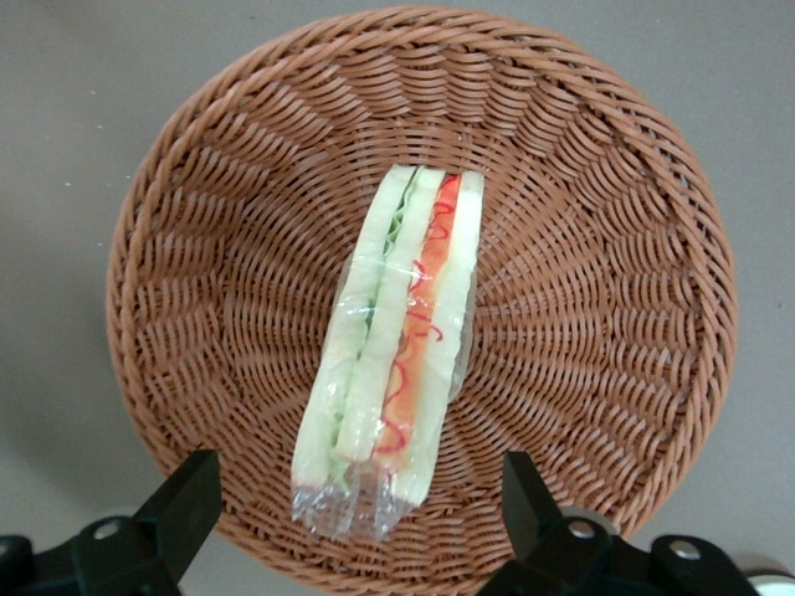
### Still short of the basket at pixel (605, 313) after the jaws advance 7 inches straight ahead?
No.

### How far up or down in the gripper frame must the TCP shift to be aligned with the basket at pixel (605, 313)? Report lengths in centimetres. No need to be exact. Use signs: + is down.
-3

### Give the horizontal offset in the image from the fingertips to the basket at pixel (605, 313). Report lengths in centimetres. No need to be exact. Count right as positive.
12

